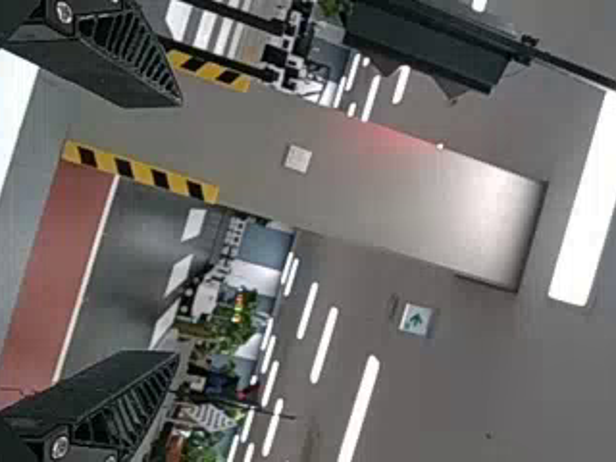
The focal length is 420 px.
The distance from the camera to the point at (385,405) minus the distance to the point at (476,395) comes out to one hundred eleven centimetres.
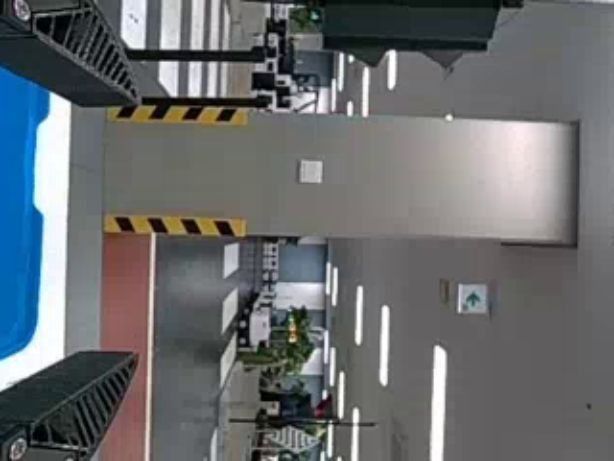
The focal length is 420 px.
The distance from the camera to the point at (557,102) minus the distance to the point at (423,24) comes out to eighty-five centimetres.
